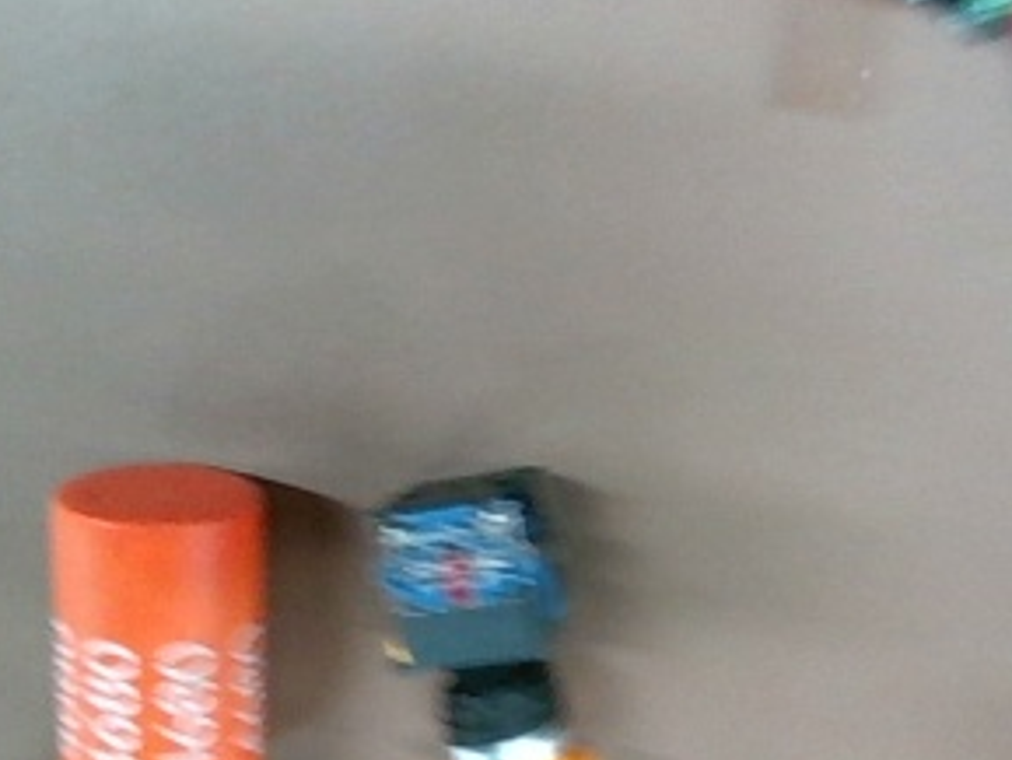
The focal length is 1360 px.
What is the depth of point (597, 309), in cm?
31.4
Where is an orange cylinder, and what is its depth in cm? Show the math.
Position in the image: (155, 544)
Opposite edges: (54, 654), (260, 654)
Size in the image = 260 − 54 = 206 px
Real size ≈ 4.6 cm
Depth = focal length × real size / size in the image = 1360 × 4.6 / 206 = 30.4 cm
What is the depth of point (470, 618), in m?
0.310
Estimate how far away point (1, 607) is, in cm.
35.9
